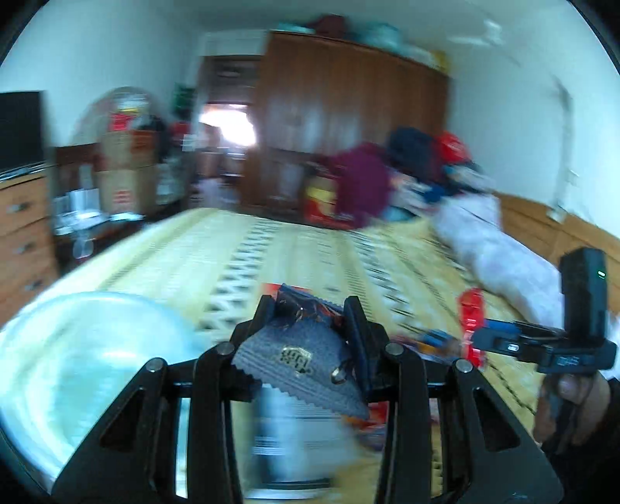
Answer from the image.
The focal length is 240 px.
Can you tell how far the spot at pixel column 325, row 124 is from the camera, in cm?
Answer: Somewhere near 191 centimeters.
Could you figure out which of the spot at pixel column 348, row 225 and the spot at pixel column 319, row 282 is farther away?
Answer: That would be the spot at pixel column 348, row 225.
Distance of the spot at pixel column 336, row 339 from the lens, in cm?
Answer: The spot at pixel column 336, row 339 sits about 9 centimeters away.
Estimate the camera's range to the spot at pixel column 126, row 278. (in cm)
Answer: Approximately 51 centimeters.
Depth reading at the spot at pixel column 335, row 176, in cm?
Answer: Roughly 168 centimeters from the viewpoint.
